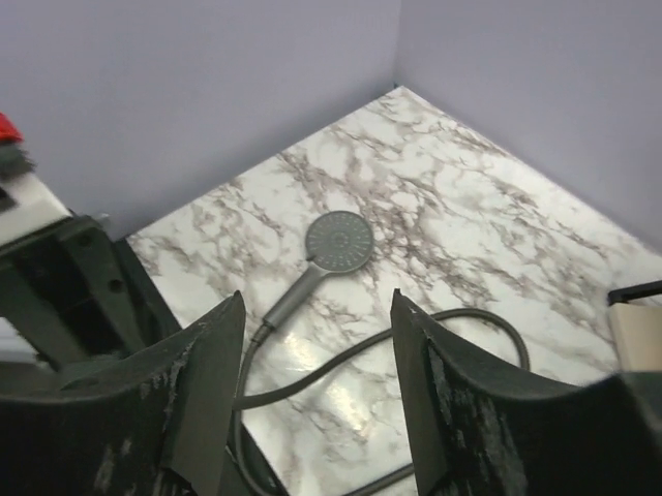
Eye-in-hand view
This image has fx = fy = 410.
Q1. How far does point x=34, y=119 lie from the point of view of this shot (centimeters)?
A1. 55.3cm

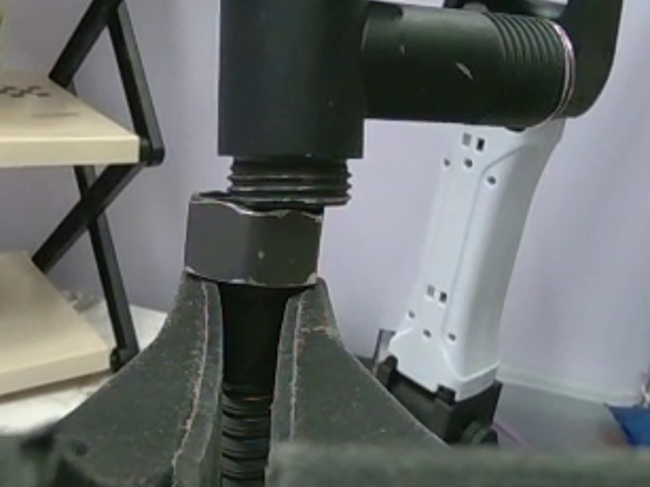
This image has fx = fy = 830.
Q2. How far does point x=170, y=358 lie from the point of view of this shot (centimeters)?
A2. 10.5cm

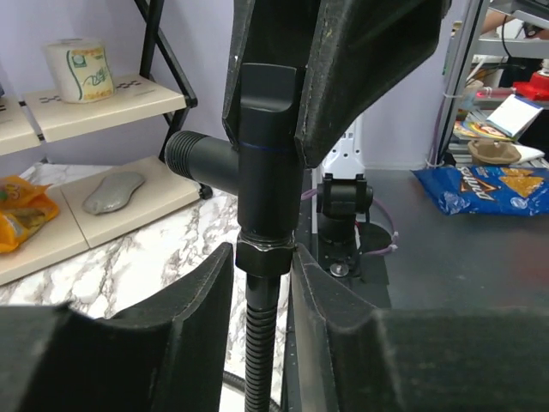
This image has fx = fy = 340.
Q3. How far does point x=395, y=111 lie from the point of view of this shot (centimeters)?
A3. 77.8cm

